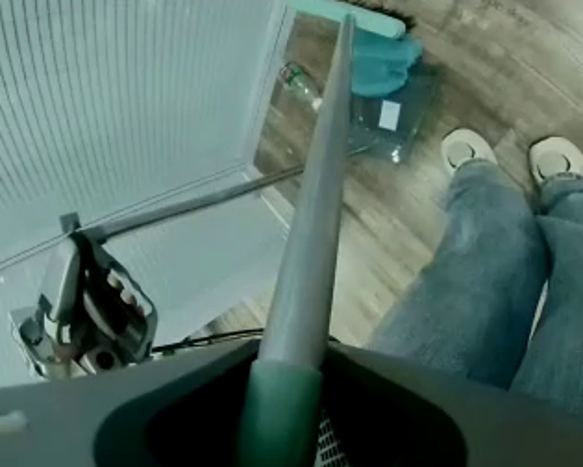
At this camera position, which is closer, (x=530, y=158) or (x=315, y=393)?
(x=315, y=393)

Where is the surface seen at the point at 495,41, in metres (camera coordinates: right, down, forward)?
(0.412, -0.376, 0.412)

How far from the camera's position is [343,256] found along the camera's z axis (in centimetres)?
102.5

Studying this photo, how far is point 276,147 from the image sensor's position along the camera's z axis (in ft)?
3.376

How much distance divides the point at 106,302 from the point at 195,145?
2.631 ft

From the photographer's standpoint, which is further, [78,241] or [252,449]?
[78,241]

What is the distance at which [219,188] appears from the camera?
1.091 meters

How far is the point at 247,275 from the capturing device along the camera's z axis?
918 mm

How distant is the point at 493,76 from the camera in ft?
1.474

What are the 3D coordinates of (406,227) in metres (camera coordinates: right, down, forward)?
(0.332, -0.016, 0.776)

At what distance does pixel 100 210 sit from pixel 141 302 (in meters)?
0.773

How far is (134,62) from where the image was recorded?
553 mm

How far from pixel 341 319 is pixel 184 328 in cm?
69.9

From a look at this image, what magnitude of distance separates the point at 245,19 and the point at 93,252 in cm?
76.0

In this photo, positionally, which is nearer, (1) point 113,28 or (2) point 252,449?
(2) point 252,449

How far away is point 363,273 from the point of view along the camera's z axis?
986 millimetres

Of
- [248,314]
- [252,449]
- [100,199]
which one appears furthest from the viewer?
[248,314]

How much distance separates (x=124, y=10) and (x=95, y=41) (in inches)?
3.74

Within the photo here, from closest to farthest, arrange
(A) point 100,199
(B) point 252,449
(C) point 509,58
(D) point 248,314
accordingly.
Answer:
(B) point 252,449
(C) point 509,58
(A) point 100,199
(D) point 248,314

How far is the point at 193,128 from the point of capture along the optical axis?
0.858 m

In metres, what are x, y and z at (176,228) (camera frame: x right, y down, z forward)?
(-0.401, -0.013, 0.936)

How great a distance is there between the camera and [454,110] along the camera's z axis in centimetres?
54.1
